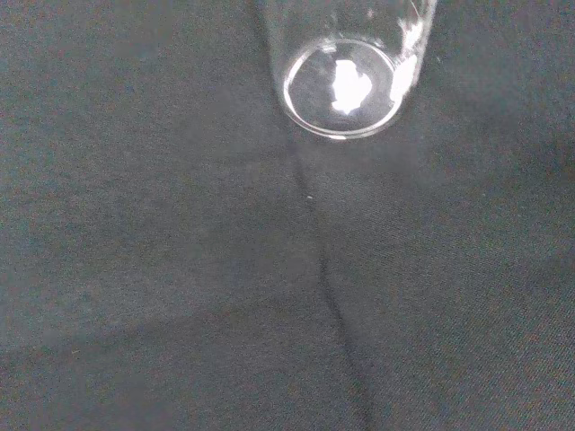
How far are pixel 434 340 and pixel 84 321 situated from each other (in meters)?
0.133

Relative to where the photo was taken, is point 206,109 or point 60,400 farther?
point 206,109

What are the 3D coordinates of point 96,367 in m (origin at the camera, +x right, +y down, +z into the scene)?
(-0.072, 0.056, 0.205)

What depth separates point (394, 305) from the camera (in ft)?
0.681

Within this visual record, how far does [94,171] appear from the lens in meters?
0.249

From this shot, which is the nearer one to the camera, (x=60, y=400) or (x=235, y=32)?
(x=60, y=400)

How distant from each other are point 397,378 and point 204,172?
117 millimetres

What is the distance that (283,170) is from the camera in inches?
9.41

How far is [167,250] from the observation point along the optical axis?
0.227m

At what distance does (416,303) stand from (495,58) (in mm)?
129

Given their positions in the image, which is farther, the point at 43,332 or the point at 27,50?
the point at 27,50

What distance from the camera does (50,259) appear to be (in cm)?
22.9

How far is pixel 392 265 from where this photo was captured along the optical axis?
215 mm

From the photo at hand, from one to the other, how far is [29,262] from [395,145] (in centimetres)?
16.3

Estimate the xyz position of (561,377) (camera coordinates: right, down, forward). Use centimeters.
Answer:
(9.4, 5.6, 19.3)

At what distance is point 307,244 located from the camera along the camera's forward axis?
222mm

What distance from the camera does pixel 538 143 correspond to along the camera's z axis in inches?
9.35

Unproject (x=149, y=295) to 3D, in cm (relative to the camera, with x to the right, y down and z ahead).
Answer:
(-5.6, 3.2, 21.8)

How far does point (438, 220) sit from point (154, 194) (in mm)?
121

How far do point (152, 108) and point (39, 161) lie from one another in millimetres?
56

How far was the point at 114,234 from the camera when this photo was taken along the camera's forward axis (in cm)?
23.3
